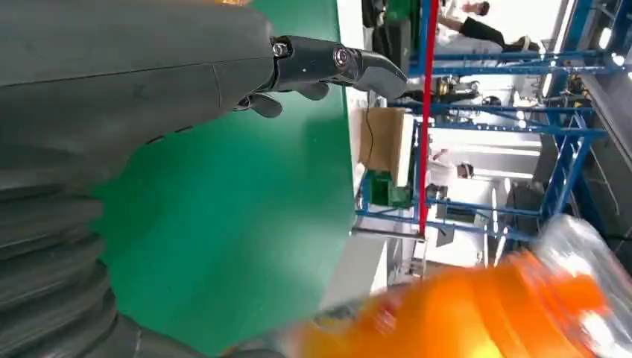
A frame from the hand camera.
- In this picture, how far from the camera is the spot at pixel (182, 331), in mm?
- Approx. 400 millimetres
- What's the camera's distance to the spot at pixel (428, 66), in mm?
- Approx. 2446 millimetres
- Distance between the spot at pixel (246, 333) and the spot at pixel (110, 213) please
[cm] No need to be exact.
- Approx. 35 centimetres
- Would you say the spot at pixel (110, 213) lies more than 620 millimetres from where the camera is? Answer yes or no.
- No
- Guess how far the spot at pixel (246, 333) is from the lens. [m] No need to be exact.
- Approx. 0.55 metres
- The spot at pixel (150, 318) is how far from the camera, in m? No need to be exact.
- Approx. 0.35 metres
